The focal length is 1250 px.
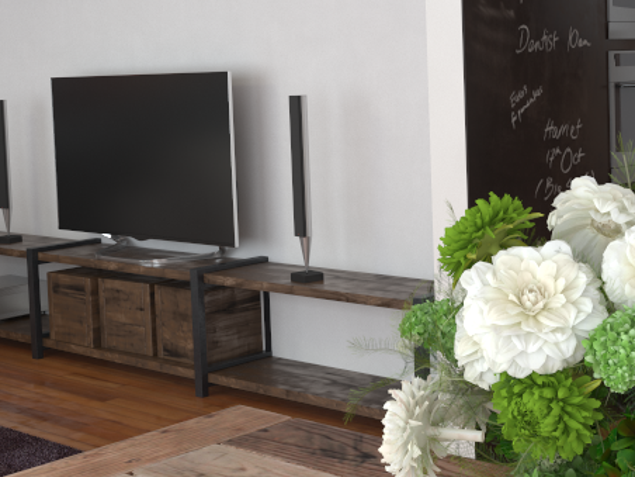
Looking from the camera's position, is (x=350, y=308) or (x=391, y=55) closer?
(x=391, y=55)

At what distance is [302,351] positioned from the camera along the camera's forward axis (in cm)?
508

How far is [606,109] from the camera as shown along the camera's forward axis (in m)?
4.21

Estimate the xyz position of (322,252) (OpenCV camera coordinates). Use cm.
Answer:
(2, 5, 493)

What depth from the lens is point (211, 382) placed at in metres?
4.96

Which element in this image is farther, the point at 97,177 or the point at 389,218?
the point at 97,177

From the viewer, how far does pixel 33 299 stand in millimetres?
5735

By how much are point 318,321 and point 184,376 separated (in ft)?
1.91

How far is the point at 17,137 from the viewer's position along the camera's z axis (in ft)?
20.9

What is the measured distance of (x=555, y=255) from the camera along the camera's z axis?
901mm

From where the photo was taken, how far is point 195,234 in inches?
203

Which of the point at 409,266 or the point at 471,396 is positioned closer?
the point at 471,396

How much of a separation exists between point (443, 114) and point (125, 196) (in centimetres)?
213

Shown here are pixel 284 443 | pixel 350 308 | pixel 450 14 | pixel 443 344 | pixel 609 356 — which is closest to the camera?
pixel 609 356

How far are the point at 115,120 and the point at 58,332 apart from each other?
1.01 m

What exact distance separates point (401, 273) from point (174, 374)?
1.24 m

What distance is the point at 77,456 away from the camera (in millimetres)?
1804

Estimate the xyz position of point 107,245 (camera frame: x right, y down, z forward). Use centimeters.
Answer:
(-97, 3, 586)

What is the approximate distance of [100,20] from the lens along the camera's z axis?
5.77m

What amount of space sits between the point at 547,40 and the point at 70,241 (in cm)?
293

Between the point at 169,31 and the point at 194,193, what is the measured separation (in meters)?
0.79

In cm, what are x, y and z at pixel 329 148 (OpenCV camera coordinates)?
(5, -35, 484)

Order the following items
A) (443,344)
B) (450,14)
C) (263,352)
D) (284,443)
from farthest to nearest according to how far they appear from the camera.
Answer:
(263,352) → (450,14) → (284,443) → (443,344)
